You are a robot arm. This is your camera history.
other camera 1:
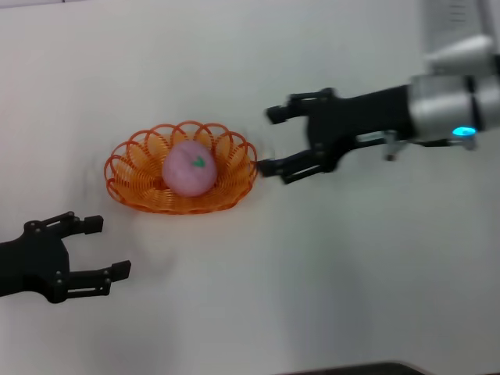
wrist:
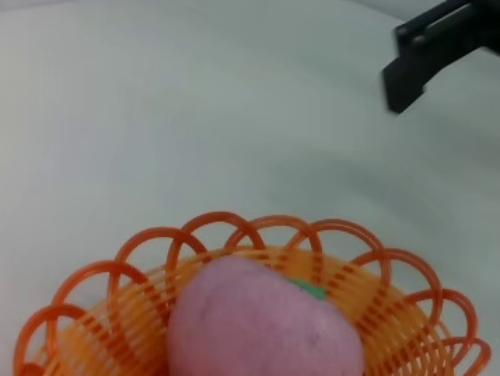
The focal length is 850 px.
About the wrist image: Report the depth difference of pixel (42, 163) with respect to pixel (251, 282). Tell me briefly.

About 13.5 cm further away.

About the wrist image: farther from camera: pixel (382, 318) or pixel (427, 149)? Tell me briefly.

Pixel (427, 149), by depth.

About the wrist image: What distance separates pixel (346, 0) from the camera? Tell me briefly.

Around 80.0 cm.

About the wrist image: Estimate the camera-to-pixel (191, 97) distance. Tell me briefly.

I'd say 51.1 cm.

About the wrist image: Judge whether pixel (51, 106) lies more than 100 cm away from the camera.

No.

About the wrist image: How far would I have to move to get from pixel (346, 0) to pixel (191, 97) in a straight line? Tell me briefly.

I'd say 33.7 cm.

